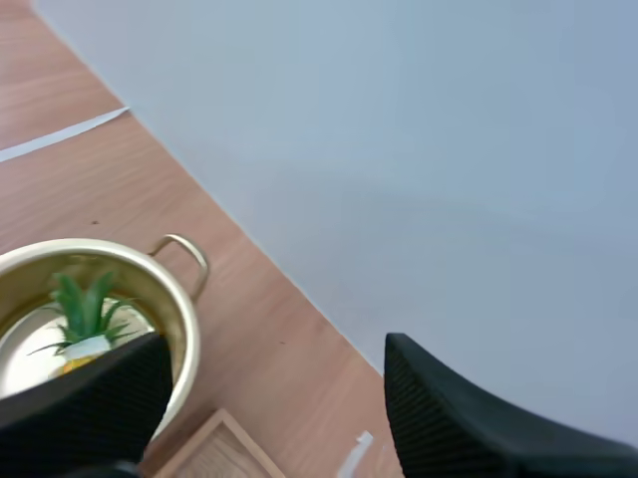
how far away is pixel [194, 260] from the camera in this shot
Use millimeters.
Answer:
Roughly 405 mm.
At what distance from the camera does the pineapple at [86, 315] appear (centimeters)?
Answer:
I'd estimate 30.2 cm.
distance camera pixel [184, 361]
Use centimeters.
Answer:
28.5 cm from the camera.
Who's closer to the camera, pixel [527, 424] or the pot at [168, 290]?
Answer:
That would be pixel [527, 424].
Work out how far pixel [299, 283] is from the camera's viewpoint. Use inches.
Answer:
About 17.2 in from the camera.
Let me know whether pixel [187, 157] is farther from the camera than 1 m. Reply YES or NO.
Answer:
NO
